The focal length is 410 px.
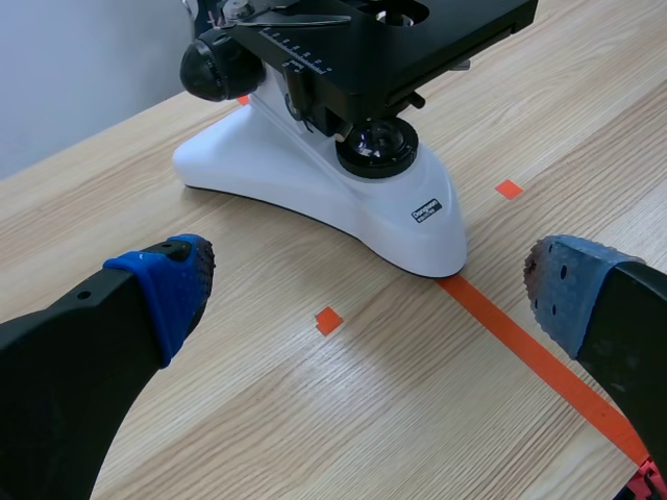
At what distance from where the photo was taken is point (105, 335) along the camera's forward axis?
0.077 meters

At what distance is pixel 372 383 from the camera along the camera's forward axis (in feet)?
0.972

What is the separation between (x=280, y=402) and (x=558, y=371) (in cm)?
19.9

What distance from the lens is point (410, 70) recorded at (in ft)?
0.660

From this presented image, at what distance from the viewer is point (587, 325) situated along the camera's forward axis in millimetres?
91

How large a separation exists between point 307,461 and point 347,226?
0.591ft

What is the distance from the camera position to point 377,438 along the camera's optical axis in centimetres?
27.5

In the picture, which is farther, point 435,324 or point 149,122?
point 149,122

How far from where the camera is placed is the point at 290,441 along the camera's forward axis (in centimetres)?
28.0

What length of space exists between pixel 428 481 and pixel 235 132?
1.065 ft

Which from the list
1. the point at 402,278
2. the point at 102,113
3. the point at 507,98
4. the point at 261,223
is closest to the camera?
the point at 402,278

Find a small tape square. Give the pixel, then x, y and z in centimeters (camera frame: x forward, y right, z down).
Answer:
[328, 320], at (32.8, -0.7, 5.0)

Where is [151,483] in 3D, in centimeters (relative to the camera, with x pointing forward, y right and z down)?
(27.3, -12.5, 15.3)

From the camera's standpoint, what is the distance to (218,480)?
27.0 centimetres

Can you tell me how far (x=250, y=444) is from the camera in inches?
11.07

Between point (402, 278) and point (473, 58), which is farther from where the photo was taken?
point (473, 58)

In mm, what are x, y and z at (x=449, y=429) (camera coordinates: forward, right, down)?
(274, 76, 116)

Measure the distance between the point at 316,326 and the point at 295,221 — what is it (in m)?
0.112
